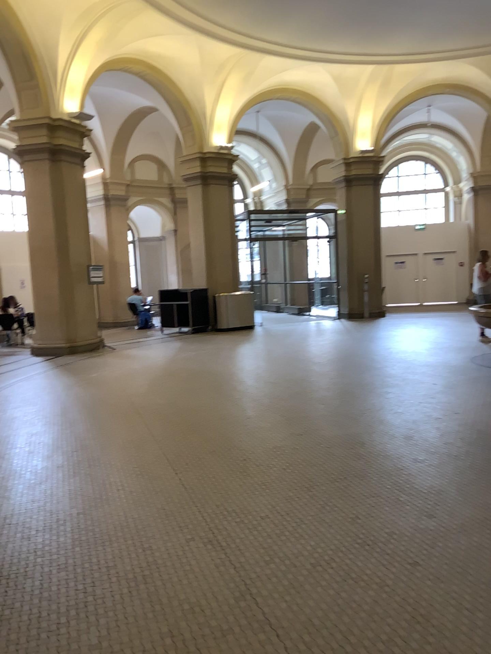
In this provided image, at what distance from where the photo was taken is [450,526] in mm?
2992

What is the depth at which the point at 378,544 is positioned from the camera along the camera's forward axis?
2.83 meters

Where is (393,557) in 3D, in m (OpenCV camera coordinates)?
(0.73, 1.15, 2.70)

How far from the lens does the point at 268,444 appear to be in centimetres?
452

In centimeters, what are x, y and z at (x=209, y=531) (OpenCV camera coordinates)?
(-21, 115, 305)

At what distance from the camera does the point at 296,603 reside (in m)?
2.36

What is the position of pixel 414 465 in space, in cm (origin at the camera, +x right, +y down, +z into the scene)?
(121, 101, 392)

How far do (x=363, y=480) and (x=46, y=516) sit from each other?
2.06 metres

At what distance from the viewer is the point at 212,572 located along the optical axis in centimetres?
263

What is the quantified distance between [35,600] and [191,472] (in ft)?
5.30

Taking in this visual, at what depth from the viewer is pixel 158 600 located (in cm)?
242

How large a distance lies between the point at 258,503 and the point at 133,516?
30.2 inches

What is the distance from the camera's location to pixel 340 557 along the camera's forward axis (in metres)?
2.72

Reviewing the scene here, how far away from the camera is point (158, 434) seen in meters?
4.95

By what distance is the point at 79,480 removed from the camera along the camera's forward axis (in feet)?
12.9
